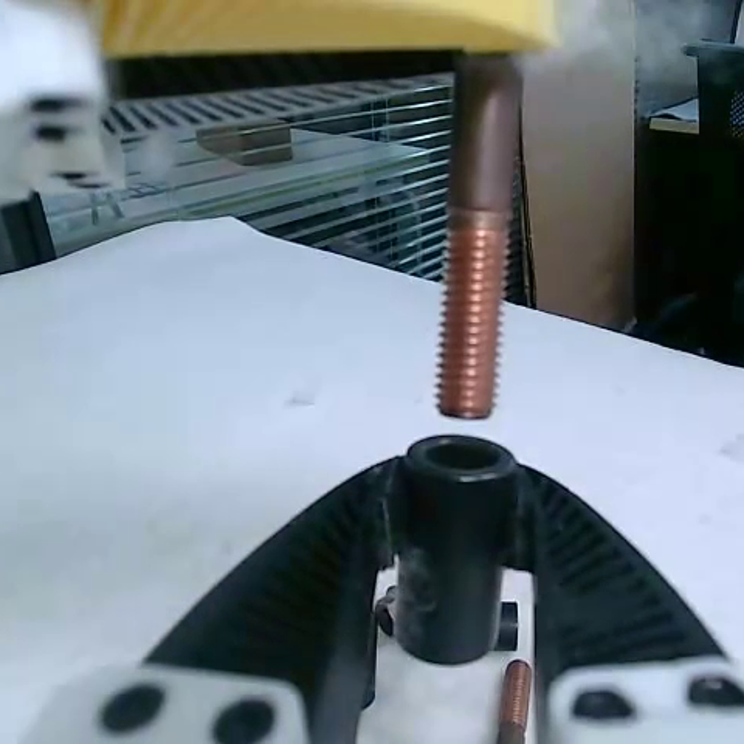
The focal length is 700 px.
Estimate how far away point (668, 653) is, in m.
0.09
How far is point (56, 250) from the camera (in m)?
0.51
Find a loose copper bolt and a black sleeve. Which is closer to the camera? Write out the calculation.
Loose copper bolt: at (513, 707), depth: about 21.7 cm
Black sleeve: at (456, 518), depth: about 12.0 cm
Comparison: 12.0 < 21.7
Closer: black sleeve
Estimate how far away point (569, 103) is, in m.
0.87
